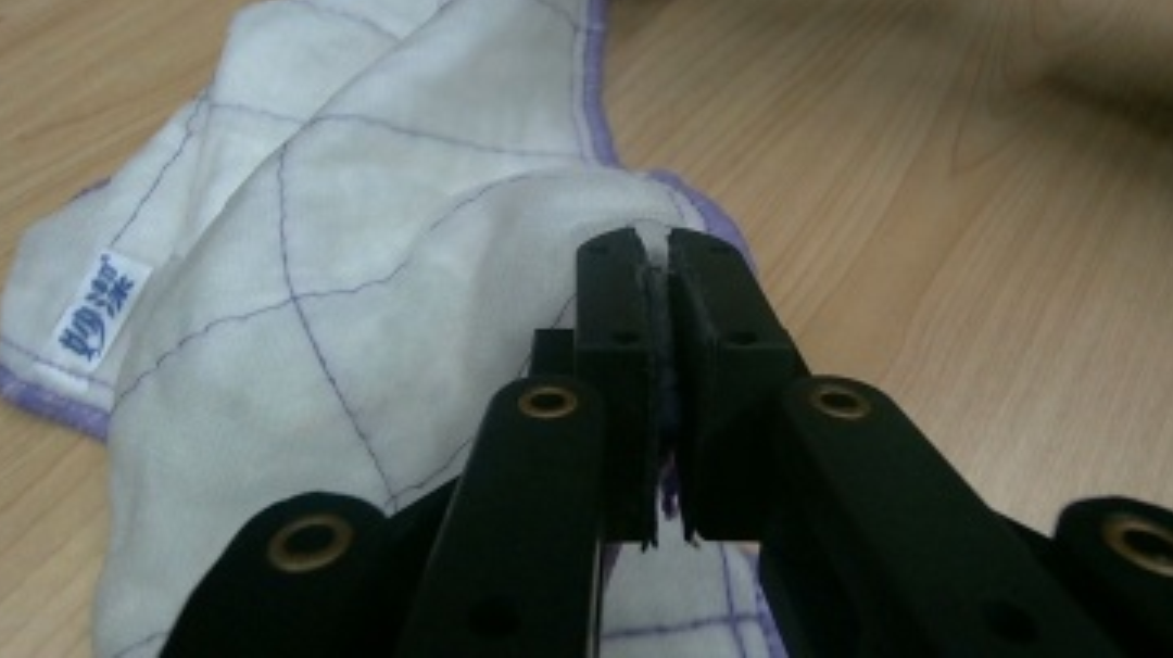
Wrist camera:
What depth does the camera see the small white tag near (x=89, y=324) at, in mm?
165 mm
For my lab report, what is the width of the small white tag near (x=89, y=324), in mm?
13 mm
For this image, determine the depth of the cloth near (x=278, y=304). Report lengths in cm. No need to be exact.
16 cm
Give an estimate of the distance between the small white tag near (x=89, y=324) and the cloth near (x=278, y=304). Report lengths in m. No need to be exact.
0.05 m
